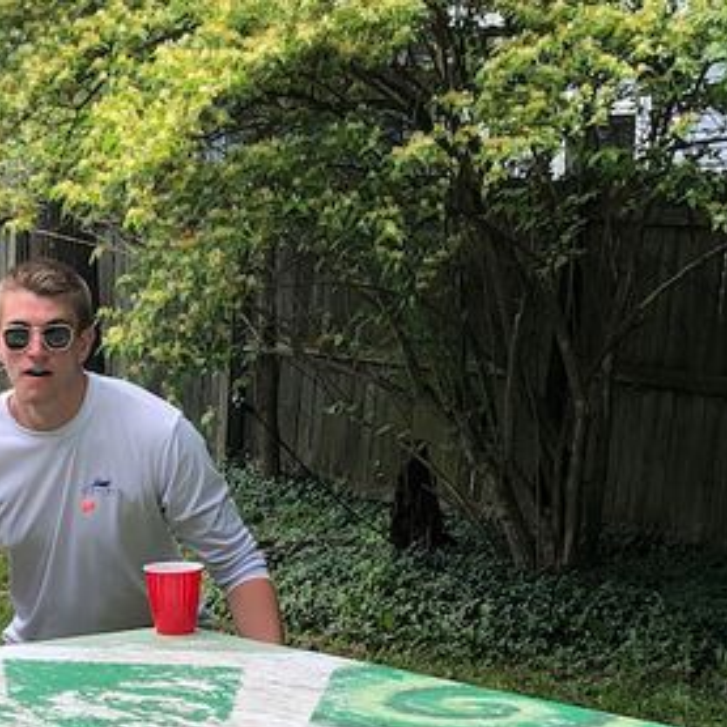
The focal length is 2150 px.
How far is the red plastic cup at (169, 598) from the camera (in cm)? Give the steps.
Endpoints: (173, 560), (173, 636)
Real size ≈ 15.8 cm
Size in pixels = 636 − 560 = 76 px
Depth = focal length × real size ÷ size in pixels = 2150 × 15.8 ÷ 76 = 447.0 cm
